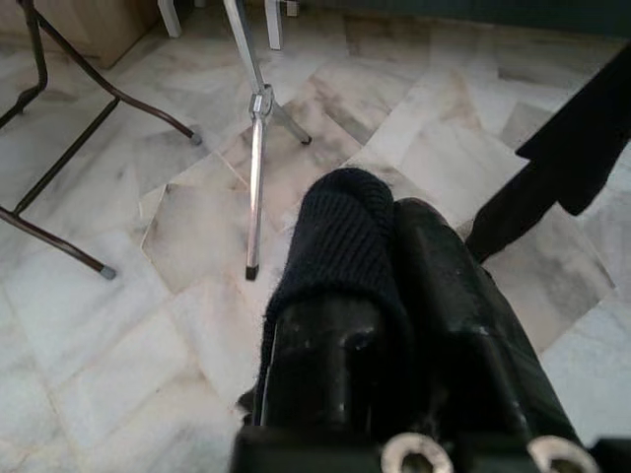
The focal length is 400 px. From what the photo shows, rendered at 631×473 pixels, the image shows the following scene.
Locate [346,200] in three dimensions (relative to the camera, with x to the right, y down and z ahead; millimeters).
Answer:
(6, -6, 73)

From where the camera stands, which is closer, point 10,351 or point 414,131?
point 10,351

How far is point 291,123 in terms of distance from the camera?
96.6 centimetres

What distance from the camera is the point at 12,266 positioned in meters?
0.927

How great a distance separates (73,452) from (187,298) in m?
0.332

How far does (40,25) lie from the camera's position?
0.911m

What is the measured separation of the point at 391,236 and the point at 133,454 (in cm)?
81.1

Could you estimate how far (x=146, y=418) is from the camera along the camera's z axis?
0.731 meters

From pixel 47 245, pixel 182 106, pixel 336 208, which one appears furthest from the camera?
pixel 182 106

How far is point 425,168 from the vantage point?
1043 millimetres

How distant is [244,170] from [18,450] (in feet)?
2.399

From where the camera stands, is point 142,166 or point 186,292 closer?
point 186,292

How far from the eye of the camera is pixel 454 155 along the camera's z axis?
106.7cm

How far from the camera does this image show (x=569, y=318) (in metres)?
0.813

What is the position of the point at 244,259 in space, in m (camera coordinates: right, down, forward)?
(-0.163, 0.064, 0.897)

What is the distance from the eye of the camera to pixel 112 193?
1025 mm

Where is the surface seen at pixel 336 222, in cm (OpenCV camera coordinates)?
(0.3, -0.2, 6.9)

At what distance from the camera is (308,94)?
4.061ft

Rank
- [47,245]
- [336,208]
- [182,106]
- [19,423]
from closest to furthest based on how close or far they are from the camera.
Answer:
1. [336,208]
2. [19,423]
3. [47,245]
4. [182,106]

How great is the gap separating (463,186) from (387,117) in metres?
0.317

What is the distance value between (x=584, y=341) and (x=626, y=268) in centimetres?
22.0

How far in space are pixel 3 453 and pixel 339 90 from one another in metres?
1.176

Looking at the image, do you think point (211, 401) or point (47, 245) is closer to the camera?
point (211, 401)
